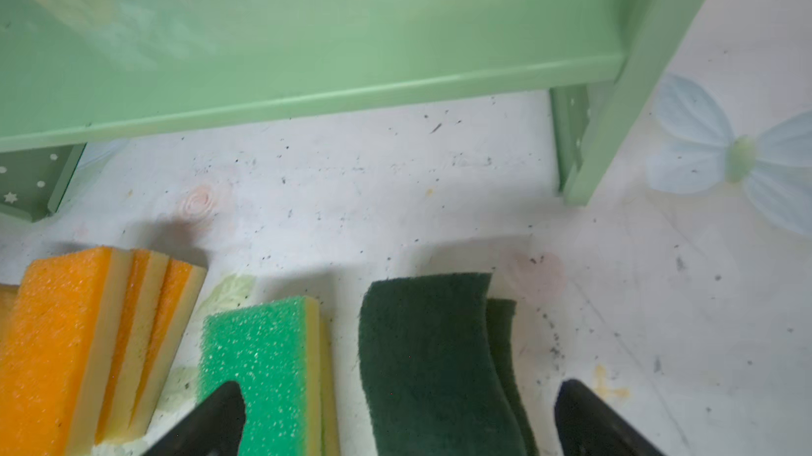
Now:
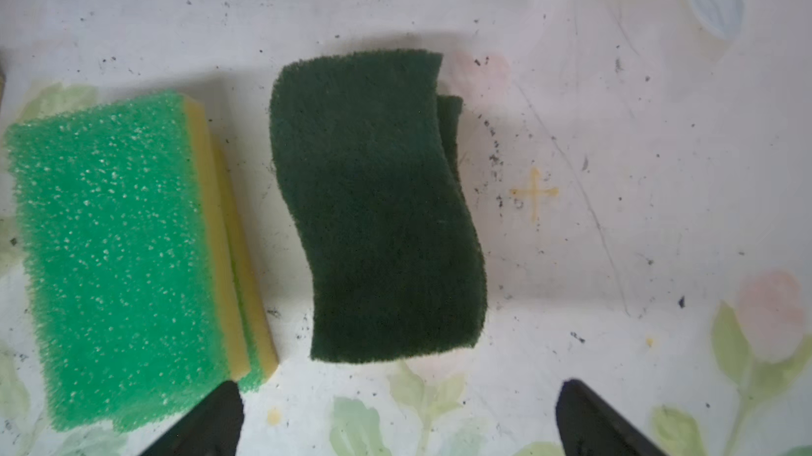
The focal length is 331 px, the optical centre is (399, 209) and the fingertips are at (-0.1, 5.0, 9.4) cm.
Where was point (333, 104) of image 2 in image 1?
[404, 316]
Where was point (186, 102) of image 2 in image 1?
[307, 302]
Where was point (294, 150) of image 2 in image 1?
[374, 350]
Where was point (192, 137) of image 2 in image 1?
[307, 329]
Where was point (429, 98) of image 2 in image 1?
[479, 313]
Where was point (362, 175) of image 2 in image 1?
[422, 378]
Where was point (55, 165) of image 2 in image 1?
[224, 345]
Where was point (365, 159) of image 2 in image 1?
[425, 364]
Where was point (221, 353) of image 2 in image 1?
out of view
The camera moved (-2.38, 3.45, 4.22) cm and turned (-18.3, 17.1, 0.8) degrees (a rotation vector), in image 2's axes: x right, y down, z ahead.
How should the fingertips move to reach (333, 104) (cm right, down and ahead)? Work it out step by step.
In image 1: (404, 316)
Lens distortion: small, but non-square pixels can throw off triangulation
Depth by eye ≈ 13.1 cm
Right of the camera ≈ -2.6 cm
Down from the camera ≈ -3.9 cm
Offset = (right, down, depth) − fingertips = (-2.6, -3.9, 13.1) − (-0.1, 5.0, 9.4) = (-2.5, -8.9, 3.7) cm
Between the fingers? no
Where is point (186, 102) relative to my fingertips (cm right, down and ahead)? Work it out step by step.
In image 1: (307, 302)
Lens distortion: small, but non-square pixels can throw off triangulation
Depth by eye ≈ 14.0 cm
Right of the camera ≈ -9.0 cm
Down from the camera ≈ -4.3 cm
Offset = (right, down, depth) − fingertips = (-9.0, -4.3, 14.0) − (-0.1, 5.0, 9.4) = (-8.9, -9.3, 4.6) cm
Between the fingers? no
